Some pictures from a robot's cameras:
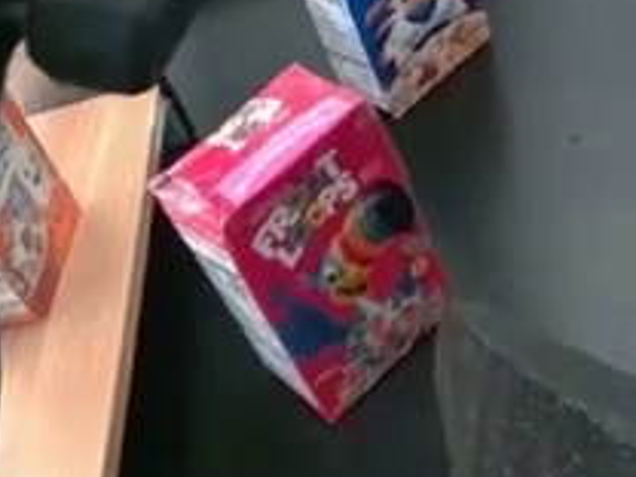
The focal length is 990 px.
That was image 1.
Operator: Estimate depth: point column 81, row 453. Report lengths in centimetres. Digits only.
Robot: 37.6
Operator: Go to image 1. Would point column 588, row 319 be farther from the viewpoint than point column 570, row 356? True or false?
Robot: True
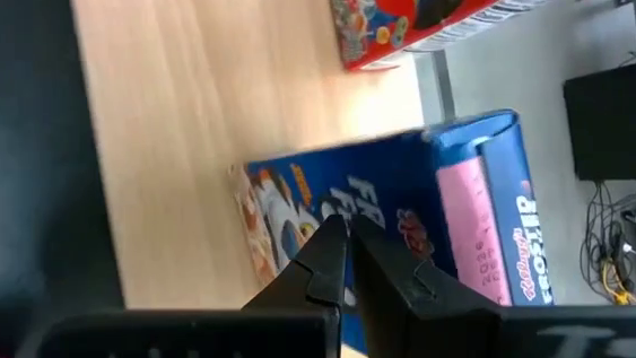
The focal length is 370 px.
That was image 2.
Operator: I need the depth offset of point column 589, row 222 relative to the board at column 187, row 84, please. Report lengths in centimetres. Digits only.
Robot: 203.1
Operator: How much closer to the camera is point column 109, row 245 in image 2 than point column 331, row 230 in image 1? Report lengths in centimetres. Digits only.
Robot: 16.6
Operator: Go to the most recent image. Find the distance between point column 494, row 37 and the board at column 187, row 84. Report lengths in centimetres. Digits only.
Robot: 198.8
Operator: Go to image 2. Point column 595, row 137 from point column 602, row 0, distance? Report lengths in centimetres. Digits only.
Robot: 113.7
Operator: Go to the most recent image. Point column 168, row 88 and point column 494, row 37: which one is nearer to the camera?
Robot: point column 168, row 88
